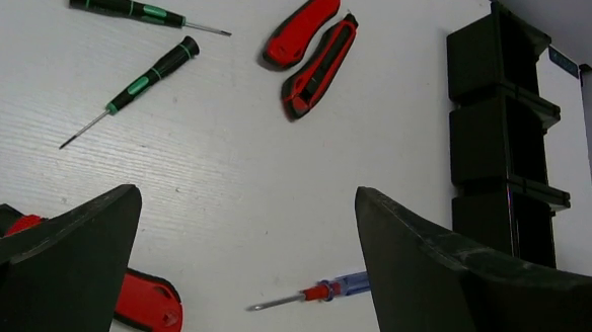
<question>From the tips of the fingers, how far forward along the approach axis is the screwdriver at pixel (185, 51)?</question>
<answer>Approximately 21.3 centimetres</answer>
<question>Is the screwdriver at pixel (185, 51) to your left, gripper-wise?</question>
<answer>Yes</answer>
